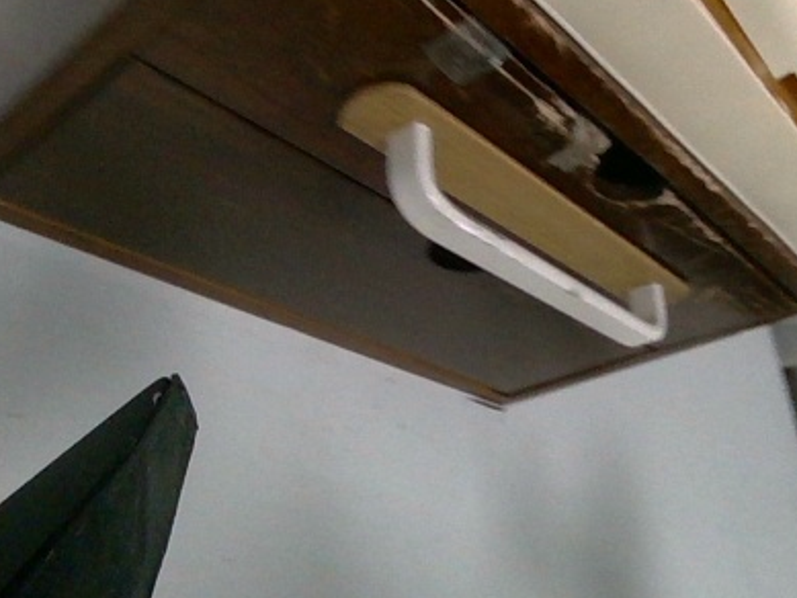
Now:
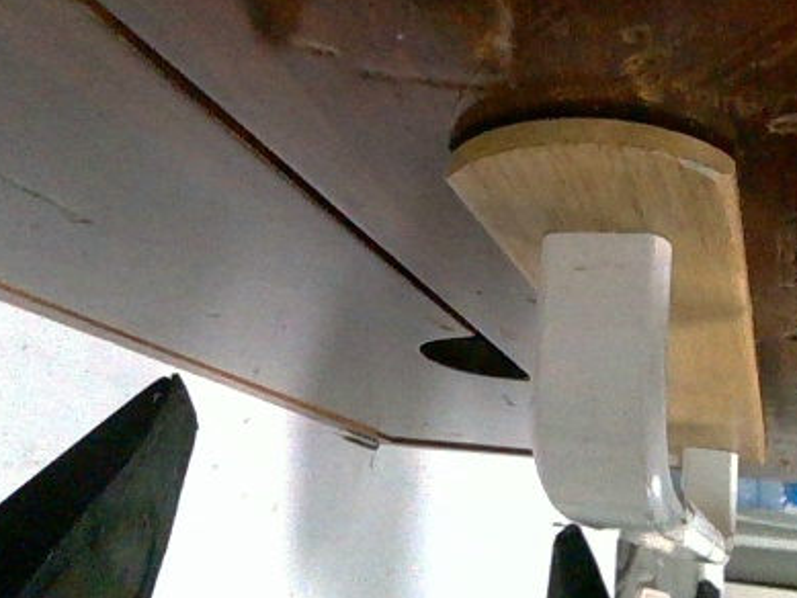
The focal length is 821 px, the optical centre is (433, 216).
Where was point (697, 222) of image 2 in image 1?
[415, 111]
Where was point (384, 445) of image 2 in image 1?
[506, 405]
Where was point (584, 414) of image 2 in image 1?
[403, 186]
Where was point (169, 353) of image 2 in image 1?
[325, 323]
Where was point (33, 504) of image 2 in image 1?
on the gripper
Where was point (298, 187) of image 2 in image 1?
[305, 156]
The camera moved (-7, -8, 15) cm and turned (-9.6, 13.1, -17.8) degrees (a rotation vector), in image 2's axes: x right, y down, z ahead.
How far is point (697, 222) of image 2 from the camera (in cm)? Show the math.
Same point in image 1: (415, 111)
Lens distortion: small
Corrected for the turn = (415, 111) rotated by (9.6, -13.1, 17.8) degrees = (279, -67)
Shift in x = 279 - 697 = -418 px
Pixels from centre = 279 - 433 = -154 px
Depth = (focal length * move right - pixels from centre * move ahead) / shift = (821 * (-7) - (-154) * 15) / (-418) = (-5747 - (-2310)) / (-418) = -3437 / (-418) = 8.2 cm
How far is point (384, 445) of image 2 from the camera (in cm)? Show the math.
Same point in image 1: (506, 405)
Lens distortion: small
Corrected for the turn = (506, 405) rotated by (9.6, -13.1, 17.8) degrees = (281, 251)
Shift in y = 251 - 445 = -194 px
Pixels from centre = 251 - 216 = 35 px
Depth = (focal length * move down - pixels from centre * move ahead) / shift = (821 * (-8) - 35 * 15) / (-194) = (-6568 - 525) / (-194) = -7093 / (-194) = 36.6 cm
